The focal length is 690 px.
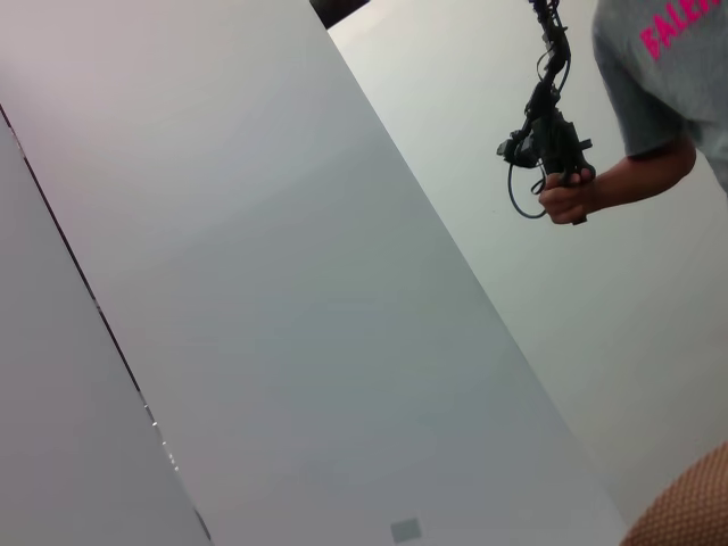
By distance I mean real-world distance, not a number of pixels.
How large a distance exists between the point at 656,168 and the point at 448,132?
90.4 centimetres

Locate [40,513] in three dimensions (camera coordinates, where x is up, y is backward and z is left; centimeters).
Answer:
(-22.1, -65.1, 29.4)

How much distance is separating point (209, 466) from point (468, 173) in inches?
51.08

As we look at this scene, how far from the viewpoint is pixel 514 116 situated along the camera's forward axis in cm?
190.2

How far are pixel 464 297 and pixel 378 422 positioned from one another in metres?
0.171

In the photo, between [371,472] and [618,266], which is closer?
[371,472]

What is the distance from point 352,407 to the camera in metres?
0.787

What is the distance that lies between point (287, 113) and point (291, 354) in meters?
0.285

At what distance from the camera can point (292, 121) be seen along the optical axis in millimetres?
820

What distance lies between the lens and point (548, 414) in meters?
0.752

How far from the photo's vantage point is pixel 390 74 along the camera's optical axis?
1.993m

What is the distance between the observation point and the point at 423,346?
777mm

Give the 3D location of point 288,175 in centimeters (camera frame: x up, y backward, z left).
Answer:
(11.9, -81.7, 8.0)

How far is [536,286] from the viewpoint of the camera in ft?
6.014

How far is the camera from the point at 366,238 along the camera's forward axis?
2.610 feet

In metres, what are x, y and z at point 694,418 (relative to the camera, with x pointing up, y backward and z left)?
(-0.348, -1.718, -0.829)

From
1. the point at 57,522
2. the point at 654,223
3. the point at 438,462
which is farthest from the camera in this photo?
the point at 654,223

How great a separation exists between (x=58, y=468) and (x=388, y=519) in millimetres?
349

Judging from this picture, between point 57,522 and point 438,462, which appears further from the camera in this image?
point 438,462

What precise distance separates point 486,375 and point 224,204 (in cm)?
36.5

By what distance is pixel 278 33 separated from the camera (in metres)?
0.834

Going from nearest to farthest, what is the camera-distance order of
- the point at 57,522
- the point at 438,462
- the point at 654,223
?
the point at 57,522
the point at 438,462
the point at 654,223

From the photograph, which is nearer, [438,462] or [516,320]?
[438,462]
